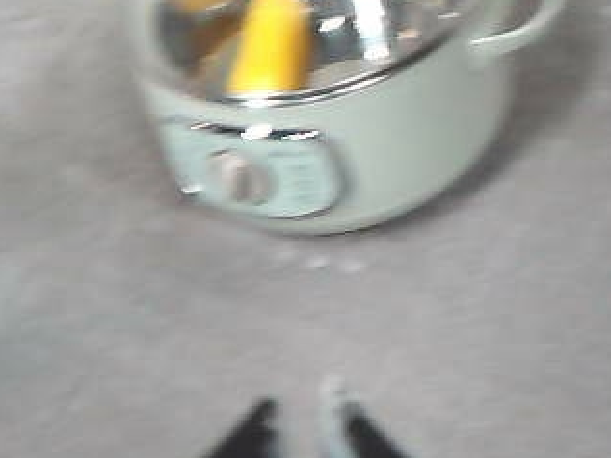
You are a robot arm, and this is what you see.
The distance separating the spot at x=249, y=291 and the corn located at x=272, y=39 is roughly 0.166 m.
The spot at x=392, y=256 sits 0.559 m from the camera.
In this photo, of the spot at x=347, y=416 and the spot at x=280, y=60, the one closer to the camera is the spot at x=347, y=416.
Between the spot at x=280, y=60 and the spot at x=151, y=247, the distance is 0.158 m.
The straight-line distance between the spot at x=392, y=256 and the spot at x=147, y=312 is 0.165 m.
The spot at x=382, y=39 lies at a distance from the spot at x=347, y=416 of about 0.537 m.
